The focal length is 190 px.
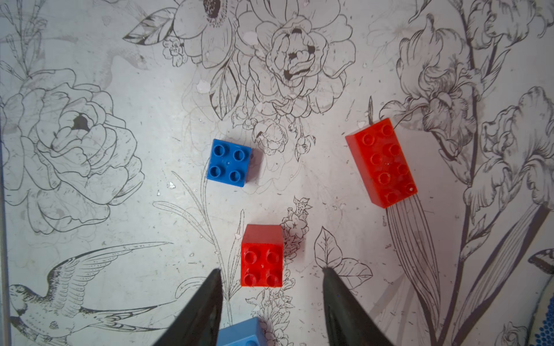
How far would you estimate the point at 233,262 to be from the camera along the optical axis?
18.4 cm

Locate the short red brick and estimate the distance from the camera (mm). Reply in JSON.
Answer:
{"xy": [261, 257], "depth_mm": 142}

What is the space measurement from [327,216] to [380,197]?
1.89 inches

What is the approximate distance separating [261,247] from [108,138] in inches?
6.42

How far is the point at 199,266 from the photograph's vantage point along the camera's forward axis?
0.184 m

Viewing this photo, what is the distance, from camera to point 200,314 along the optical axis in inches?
2.70

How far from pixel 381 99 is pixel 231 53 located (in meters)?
0.138

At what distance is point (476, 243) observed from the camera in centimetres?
18.4

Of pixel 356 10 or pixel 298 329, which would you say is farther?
pixel 298 329

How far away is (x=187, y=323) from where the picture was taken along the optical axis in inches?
2.51

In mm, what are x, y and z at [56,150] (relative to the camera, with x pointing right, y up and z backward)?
(-196, 15, -175)

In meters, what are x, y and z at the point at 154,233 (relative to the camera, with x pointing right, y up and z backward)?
(-0.111, -0.056, -0.181)

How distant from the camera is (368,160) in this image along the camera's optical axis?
0.519 feet

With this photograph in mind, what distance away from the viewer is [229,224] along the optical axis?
18.1 centimetres

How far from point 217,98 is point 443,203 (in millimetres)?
226

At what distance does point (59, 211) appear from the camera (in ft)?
0.588
